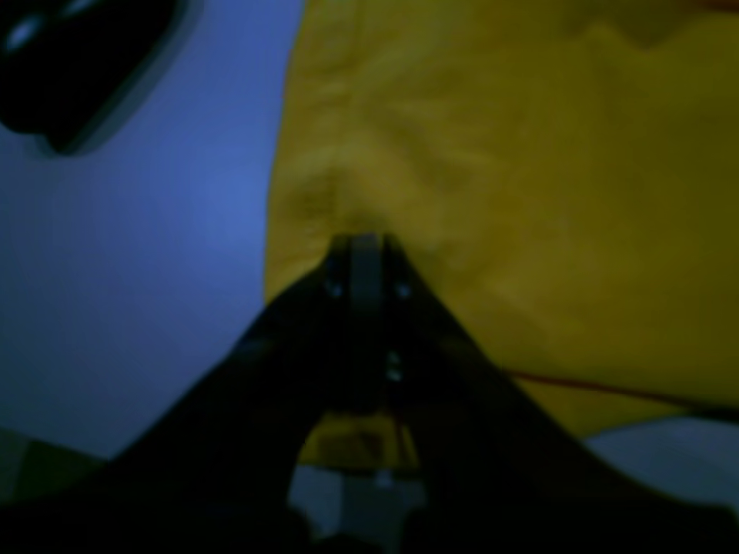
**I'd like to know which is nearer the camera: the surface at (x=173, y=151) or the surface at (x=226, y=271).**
the surface at (x=226, y=271)

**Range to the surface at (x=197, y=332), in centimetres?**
13.9 centimeters

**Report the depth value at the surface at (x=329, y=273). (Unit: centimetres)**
9.5 centimeters

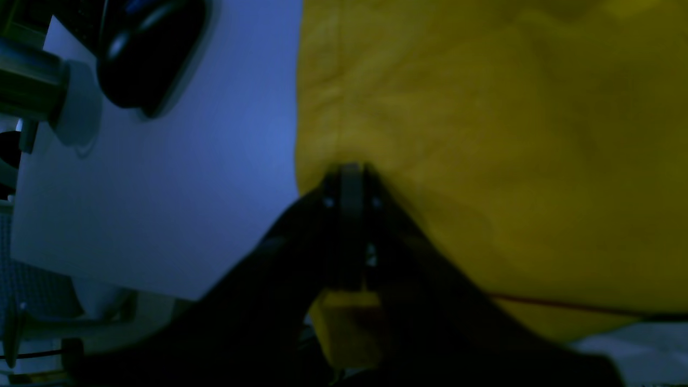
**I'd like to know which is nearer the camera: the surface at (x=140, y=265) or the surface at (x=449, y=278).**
the surface at (x=449, y=278)

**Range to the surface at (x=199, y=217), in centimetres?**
16.0 centimeters

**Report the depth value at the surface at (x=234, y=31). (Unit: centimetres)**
15.5 centimeters

